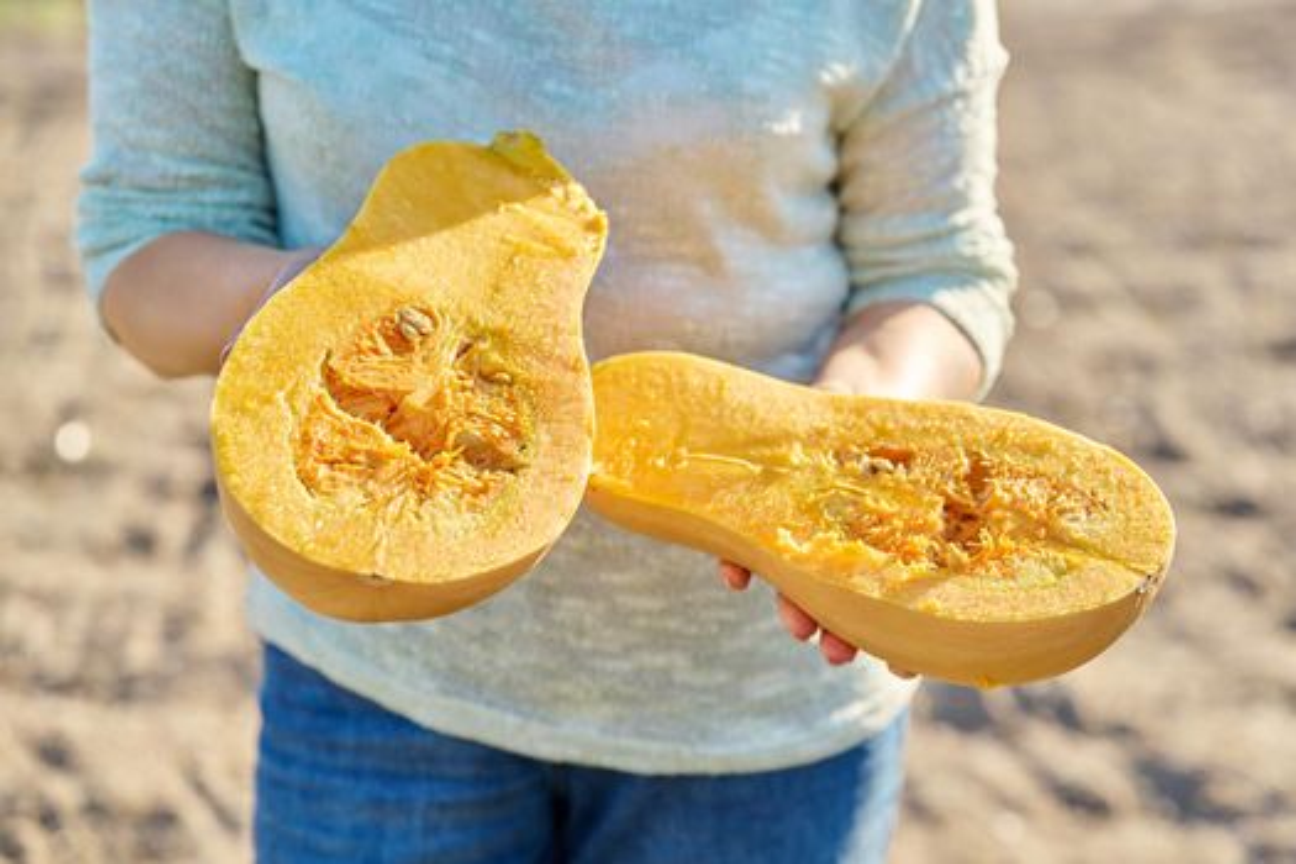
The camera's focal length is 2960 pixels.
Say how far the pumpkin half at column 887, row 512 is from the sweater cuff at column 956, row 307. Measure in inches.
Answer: Measured point to point, the pumpkin half at column 887, row 512 and the sweater cuff at column 956, row 307 are 7.7in apart.
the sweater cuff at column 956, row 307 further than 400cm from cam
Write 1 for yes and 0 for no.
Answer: 0
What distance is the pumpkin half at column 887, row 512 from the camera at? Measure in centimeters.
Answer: The depth of the pumpkin half at column 887, row 512 is 150.9cm.
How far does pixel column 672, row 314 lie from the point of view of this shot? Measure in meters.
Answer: From the lens, pixel column 672, row 314 is about 1.598m away.
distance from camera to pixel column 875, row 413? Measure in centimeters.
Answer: Along the camera's viewing axis, pixel column 875, row 413 is 154.7cm out.
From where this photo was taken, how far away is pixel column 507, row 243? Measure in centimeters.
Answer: From where the picture was taken, pixel column 507, row 243 is about 151.5cm away.
